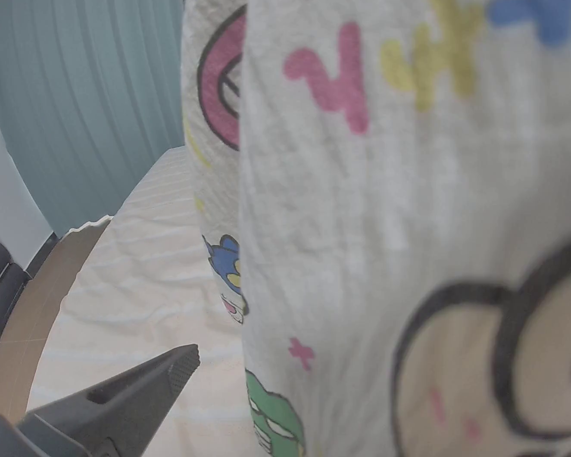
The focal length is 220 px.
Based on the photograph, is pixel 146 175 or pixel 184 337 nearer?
pixel 184 337

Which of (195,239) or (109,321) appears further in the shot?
(195,239)

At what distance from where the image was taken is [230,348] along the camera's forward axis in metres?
0.258

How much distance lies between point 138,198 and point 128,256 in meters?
0.323

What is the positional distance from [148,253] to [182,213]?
146mm

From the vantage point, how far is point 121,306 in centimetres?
33.0

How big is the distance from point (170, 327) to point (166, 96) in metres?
1.358

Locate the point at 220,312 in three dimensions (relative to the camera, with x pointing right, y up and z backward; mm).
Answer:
(-94, -120, -304)

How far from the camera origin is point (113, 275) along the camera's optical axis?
0.395 meters

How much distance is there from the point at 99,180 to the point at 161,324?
1.596 metres

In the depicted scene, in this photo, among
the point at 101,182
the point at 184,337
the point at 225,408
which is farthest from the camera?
the point at 101,182

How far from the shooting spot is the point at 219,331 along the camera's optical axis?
0.914ft

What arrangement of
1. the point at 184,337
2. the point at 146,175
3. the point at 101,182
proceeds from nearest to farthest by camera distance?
1. the point at 184,337
2. the point at 146,175
3. the point at 101,182

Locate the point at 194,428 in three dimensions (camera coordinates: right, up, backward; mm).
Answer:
(-104, -217, -181)

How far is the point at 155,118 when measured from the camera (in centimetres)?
118.6

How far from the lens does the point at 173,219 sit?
530 millimetres

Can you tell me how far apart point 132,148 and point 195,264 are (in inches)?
52.54

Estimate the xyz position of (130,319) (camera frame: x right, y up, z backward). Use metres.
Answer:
(-0.256, -0.145, -0.308)

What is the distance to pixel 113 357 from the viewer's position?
0.254 m

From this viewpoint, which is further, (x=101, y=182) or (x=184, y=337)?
(x=101, y=182)

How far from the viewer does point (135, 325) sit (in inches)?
11.73

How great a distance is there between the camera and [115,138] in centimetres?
118.7

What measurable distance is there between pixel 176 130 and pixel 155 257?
1.148 meters
